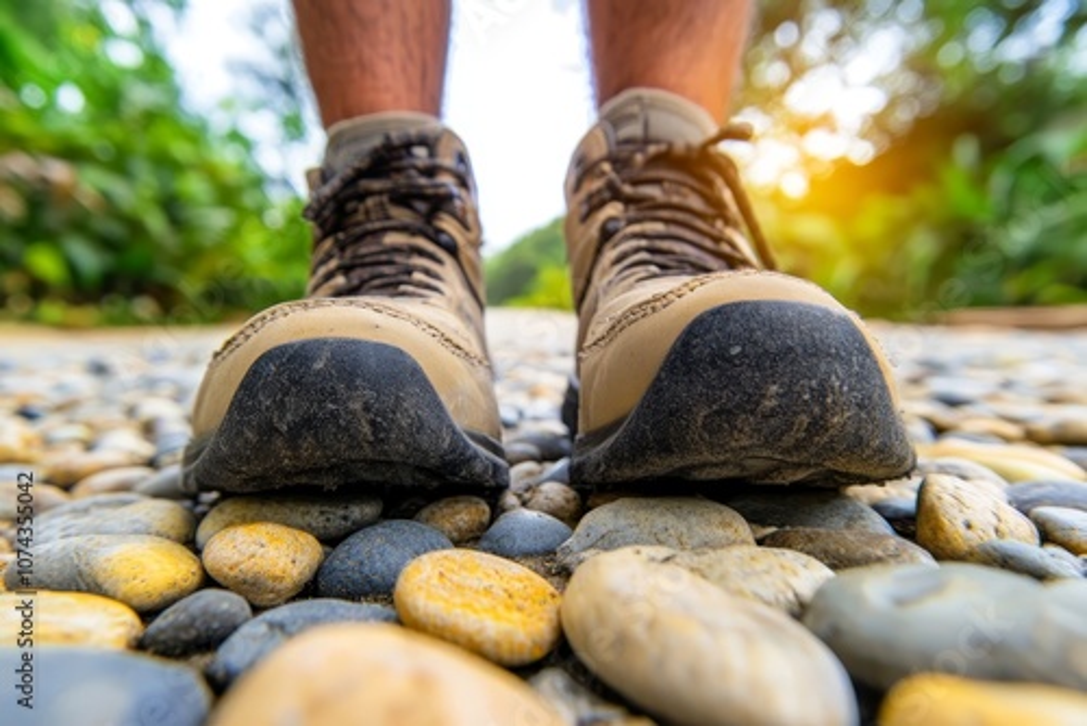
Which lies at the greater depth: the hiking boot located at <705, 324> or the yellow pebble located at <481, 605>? The hiking boot
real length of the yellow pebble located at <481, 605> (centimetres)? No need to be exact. 5 cm
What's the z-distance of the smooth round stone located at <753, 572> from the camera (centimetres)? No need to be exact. 28 cm
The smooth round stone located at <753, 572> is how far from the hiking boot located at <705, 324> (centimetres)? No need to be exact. 8 cm
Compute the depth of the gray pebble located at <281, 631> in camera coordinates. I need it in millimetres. 264 mm
